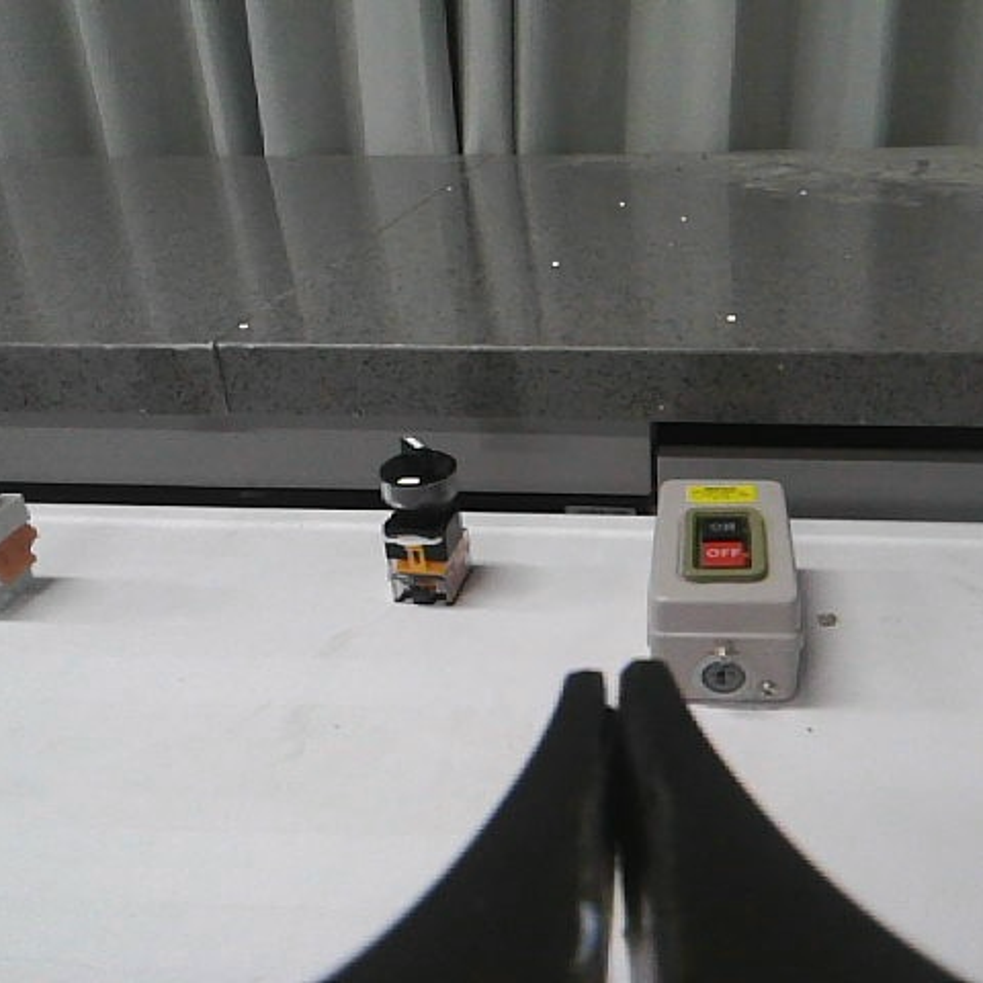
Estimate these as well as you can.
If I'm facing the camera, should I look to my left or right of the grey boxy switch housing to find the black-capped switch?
right

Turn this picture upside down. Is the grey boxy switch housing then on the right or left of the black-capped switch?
left

